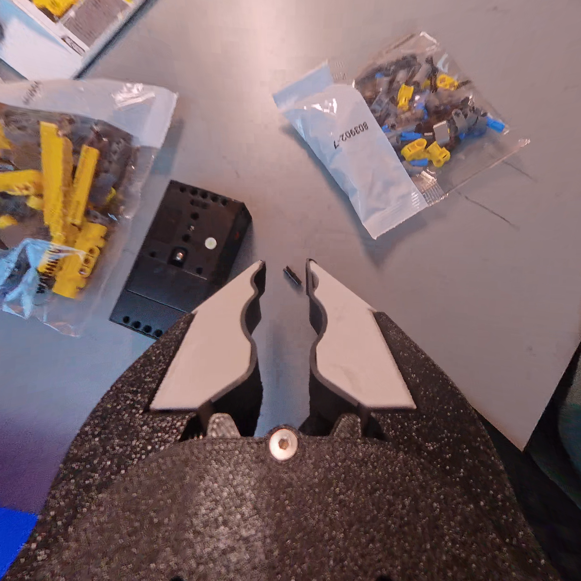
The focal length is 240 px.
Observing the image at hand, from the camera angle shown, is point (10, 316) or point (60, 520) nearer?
point (60, 520)

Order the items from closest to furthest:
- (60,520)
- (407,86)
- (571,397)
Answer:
1. (60,520)
2. (571,397)
3. (407,86)

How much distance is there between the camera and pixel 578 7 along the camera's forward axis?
0.18 meters

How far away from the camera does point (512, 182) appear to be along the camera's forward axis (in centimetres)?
17.3

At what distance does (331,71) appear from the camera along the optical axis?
0.19 m

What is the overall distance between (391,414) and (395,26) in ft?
0.93

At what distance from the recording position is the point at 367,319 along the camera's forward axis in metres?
0.09

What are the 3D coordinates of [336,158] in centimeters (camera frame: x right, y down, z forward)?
(3.2, -9.2, 17.0)

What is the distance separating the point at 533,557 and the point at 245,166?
0.726ft

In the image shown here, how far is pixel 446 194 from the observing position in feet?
0.56

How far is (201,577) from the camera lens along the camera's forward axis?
0.120 ft

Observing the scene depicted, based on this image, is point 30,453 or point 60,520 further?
point 30,453

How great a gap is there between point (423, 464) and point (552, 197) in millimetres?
220

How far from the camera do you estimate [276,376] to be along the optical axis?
170 mm

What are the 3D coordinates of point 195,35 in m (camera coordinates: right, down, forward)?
(-0.082, -0.220, 0.210)

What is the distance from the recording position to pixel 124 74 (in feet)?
0.69

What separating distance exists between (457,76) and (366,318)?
22.1 cm

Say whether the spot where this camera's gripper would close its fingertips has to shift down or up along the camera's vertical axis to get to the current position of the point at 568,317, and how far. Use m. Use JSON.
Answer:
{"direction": "down", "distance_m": 0.032}

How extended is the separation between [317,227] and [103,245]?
0.521 ft

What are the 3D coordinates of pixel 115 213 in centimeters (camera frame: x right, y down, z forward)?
(-13.0, -5.7, 18.1)

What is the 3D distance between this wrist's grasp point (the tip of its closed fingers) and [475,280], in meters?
0.13

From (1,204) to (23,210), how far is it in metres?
0.01

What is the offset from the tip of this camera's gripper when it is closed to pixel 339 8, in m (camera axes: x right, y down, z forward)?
(0.041, -0.220, 0.050)

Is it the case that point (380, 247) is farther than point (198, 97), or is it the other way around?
point (198, 97)

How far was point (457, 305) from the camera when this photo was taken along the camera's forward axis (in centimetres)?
16.6

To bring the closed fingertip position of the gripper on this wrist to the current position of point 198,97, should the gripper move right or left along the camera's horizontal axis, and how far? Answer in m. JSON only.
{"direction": "left", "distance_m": 0.077}

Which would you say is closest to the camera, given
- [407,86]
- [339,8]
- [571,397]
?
[571,397]
